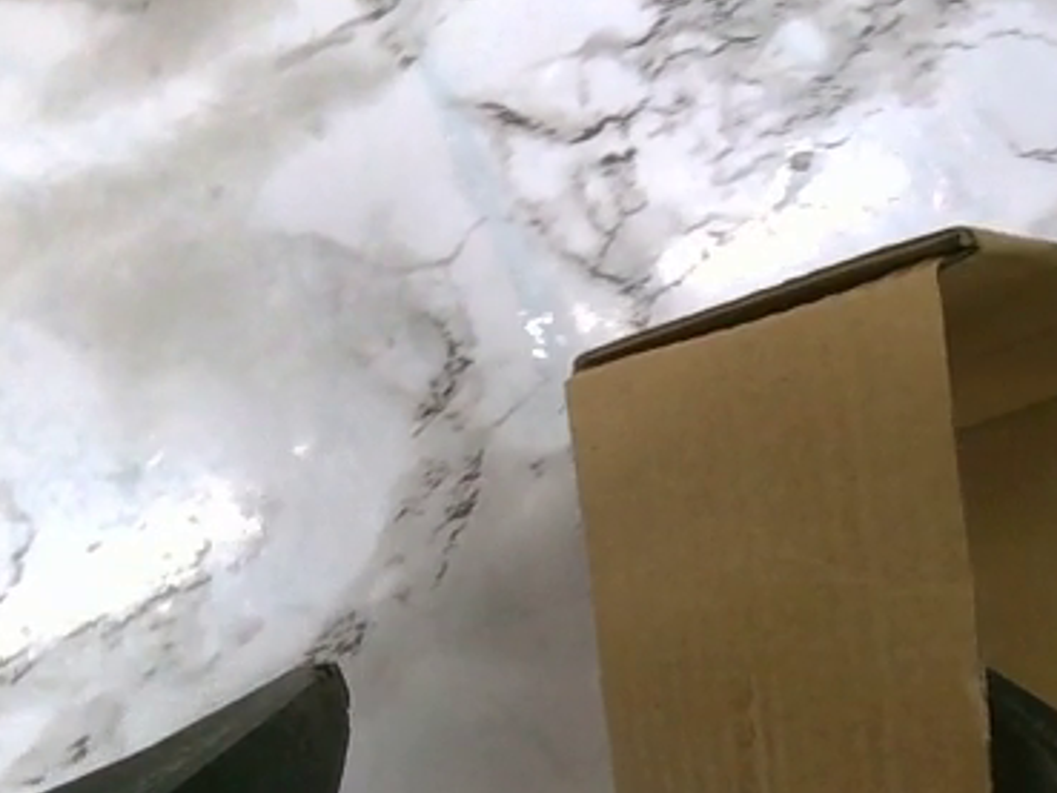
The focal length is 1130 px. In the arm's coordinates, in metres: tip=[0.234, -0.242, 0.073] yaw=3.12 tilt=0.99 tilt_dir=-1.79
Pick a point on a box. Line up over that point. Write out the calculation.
Box: at (849, 511)
Where the gripper would land: (641, 696)
Gap right in the image: about 0.015 m
Gap up in the image: about 0.021 m
Image right, in the arm's axes = (cos(yaw), sin(yaw)) = (cos(3.12), sin(3.12)) = (-1.000, 0.022)
Image up, in the arm's axes = (-sin(yaw), cos(yaw)) = (-0.022, -1.000)
Move = gap right * image right + gap up * image up = 0.015 * (-1.000, 0.022) + 0.021 * (-0.022, -1.000) = (-0.015, -0.021) m
New position = tip + move = (0.234, -0.242) + (-0.015, -0.021) = (0.219, -0.263) m
Length of the move = sqrt((-0.015)^2 + (-0.021)^2) = 0.026 m
Lined up before the move (within 0.02 m)? 0.026 >= 0.02, so no
